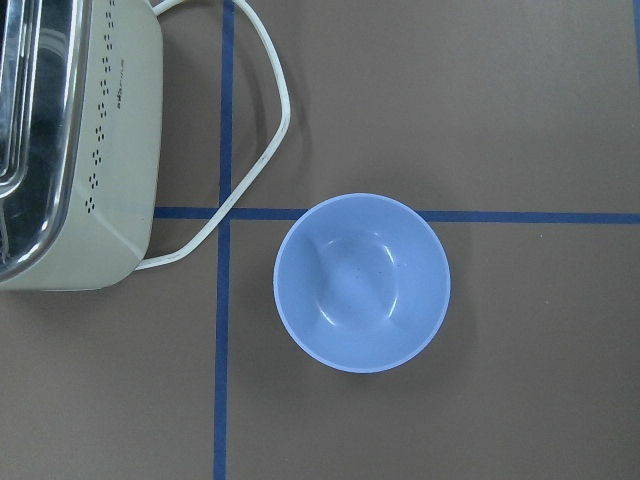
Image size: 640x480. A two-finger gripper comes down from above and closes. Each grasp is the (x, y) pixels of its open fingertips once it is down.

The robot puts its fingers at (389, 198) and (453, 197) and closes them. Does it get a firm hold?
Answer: No

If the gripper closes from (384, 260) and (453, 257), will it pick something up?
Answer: Yes

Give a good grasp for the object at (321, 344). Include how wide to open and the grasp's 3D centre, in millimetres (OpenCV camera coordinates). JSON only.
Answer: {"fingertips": [[352, 188], [355, 244]], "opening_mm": 47, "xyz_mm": [29, -22, 391]}

